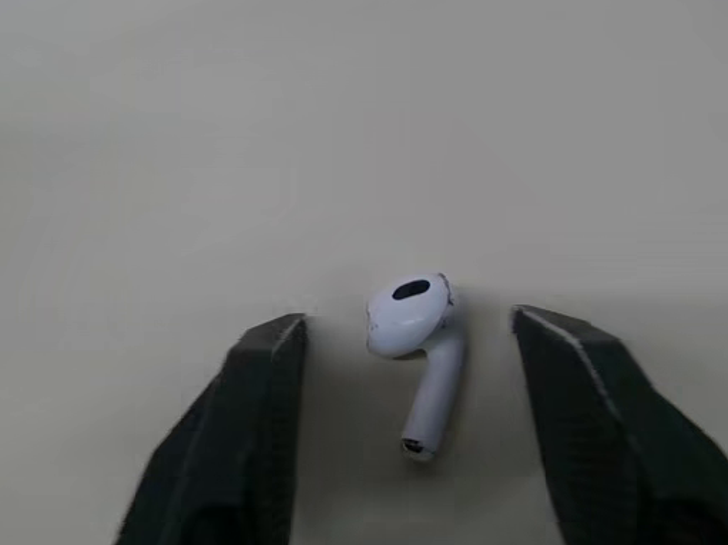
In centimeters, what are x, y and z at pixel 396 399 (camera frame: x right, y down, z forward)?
(0.6, 2.2, 9.7)

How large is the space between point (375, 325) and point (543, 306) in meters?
0.031

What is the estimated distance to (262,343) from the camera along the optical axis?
3.37 inches

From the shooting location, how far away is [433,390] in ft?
0.303

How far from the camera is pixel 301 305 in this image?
0.340 feet

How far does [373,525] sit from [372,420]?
1.7cm

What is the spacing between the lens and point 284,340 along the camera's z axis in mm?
90

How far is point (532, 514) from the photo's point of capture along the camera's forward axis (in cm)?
8.7

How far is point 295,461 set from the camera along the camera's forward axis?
9.1cm

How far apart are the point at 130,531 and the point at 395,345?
0.048 m

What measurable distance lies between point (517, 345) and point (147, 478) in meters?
0.064

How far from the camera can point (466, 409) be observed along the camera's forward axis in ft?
0.315

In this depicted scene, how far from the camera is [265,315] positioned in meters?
0.103

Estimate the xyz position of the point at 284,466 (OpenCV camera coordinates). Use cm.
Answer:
(-1.2, 2.9, 8.2)

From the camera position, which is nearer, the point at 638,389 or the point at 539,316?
the point at 638,389

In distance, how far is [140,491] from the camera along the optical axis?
0.065m

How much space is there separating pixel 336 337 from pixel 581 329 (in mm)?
42

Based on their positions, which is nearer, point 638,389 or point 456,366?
point 638,389

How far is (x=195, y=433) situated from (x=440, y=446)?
44 millimetres

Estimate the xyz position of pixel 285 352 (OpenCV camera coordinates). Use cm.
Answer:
(-1.3, 1.3, 9.0)
